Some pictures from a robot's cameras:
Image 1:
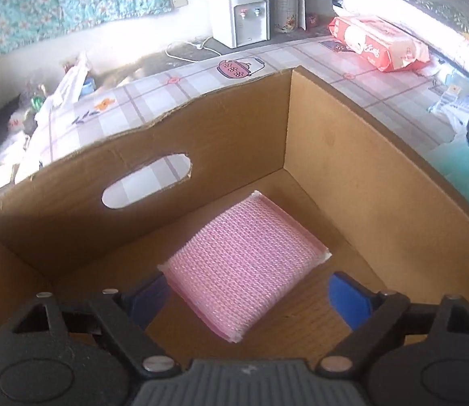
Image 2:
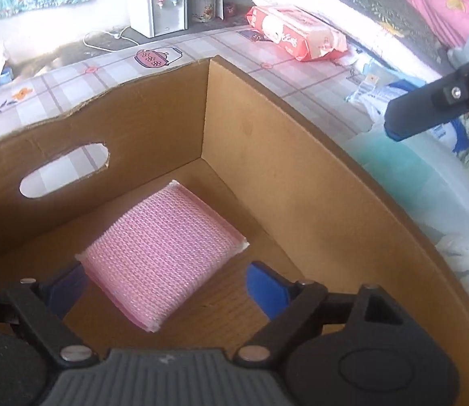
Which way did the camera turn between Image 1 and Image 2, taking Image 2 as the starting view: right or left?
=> Left
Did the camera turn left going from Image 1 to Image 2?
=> No
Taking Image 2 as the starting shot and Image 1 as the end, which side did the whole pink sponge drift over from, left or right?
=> Left
